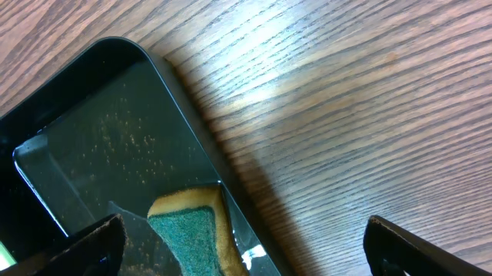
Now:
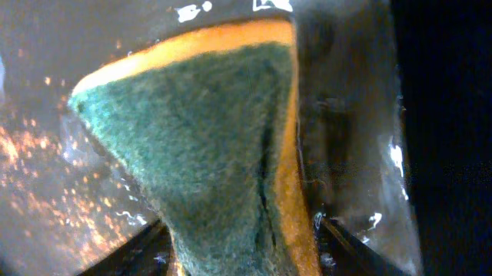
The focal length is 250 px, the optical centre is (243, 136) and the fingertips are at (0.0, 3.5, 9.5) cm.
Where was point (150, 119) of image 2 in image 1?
[172, 226]
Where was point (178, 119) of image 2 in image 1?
[180, 227]
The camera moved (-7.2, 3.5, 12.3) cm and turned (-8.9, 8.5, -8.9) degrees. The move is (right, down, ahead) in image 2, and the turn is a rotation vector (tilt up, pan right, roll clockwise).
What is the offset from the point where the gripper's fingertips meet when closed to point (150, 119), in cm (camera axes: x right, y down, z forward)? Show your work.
Same point in image 1: (172, 226)
Lens distortion: small
Without the rotation = (172, 226) rotated by (8.9, -8.5, 8.9) degrees = (123, 173)
Disparity in y = 173 - 119 = 54 px
Pixels from centre = 173 - 136 = 37 px
Depth = (focal length × move down - pixels from centre × move ahead) / disparity = (250 × 3.5 - 37 × 12.3) / 54 = (875 - 455.1) / 54 = 419.9 / 54 = 7.8 cm
Right of the camera = (x - centre x) × depth / focal length = (150 - 243) × 7.8 / 250 = -2.9 cm
Down from the camera = (y - centre y) × depth / focal length = (119 - 136) × 7.8 / 250 = -0.5 cm
Offset = (right, down, depth) - fingertips = (-2.9, -0.5, 7.8) - (0.0, 3.5, 9.5) = (-2.9, -4.0, -1.7) cm
If I closed now, would that point be between the fingertips? no
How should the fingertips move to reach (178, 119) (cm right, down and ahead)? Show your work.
Same point in image 1: (180, 227)
Lens distortion: small
Without the rotation = (180, 227) rotated by (8.9, -8.5, 8.9) degrees = (132, 175)
Disparity in y = 175 - 119 = 56 px
Pixels from centre = 175 - 136 = 39 px
Depth = (focal length × move down - pixels from centre × move ahead) / disparity = (250 × 3.5 - 39 × 12.3) / 56 = (875 - 479.7) / 56 = 395.3 / 56 = 7.1 cm
Right of the camera = (x - centre x) × depth / focal length = (178 - 243) × 7.1 / 250 = -1.8 cm
Down from the camera = (y - centre y) × depth / focal length = (119 - 136) × 7.1 / 250 = -0.5 cm
Offset = (right, down, depth) - fingertips = (-1.8, -0.5, 7.1) - (0.0, 3.5, 9.5) = (-1.8, -4.0, -2.4) cm
If I closed now, would that point be between the fingertips? no
